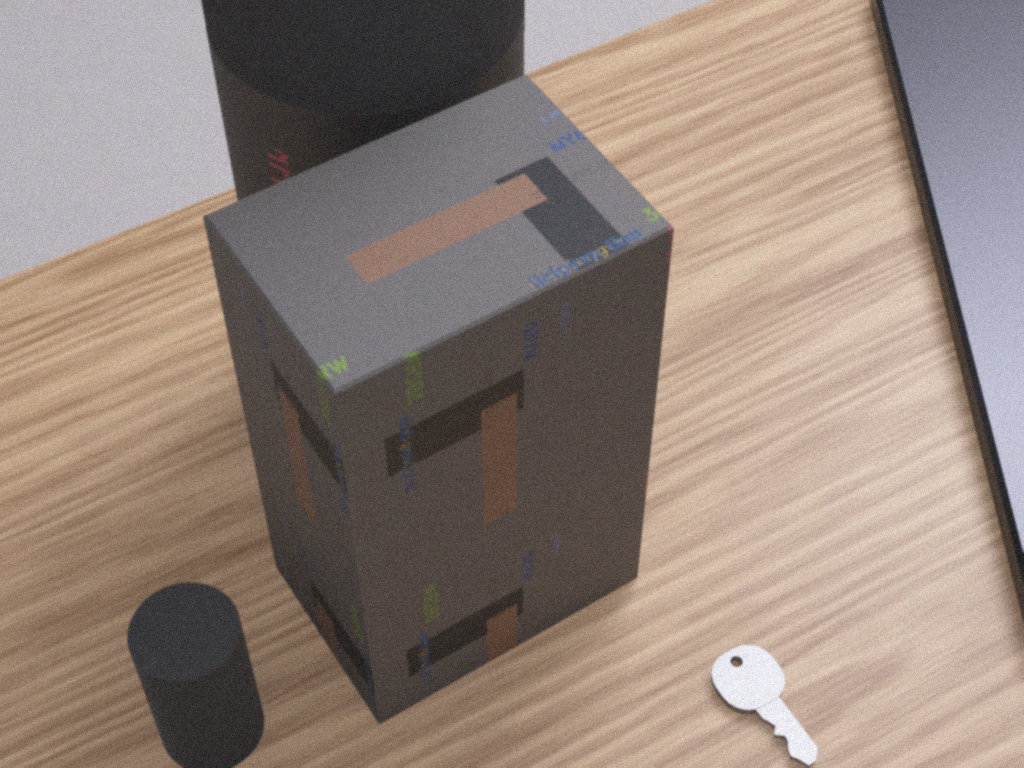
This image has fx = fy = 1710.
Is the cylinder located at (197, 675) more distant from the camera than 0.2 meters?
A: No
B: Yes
B
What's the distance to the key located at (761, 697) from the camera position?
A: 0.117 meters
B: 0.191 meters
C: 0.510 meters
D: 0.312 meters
C
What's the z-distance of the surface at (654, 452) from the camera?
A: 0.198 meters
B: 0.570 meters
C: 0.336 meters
B
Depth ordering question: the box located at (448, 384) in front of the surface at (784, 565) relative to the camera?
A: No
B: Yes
B
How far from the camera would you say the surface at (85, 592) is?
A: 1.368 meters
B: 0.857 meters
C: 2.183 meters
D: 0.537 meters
D
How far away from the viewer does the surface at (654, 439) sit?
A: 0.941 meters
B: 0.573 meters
B
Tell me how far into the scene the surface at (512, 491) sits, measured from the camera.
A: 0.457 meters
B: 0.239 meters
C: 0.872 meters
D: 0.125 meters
A
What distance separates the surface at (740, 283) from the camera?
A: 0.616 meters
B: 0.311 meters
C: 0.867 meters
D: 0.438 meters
A
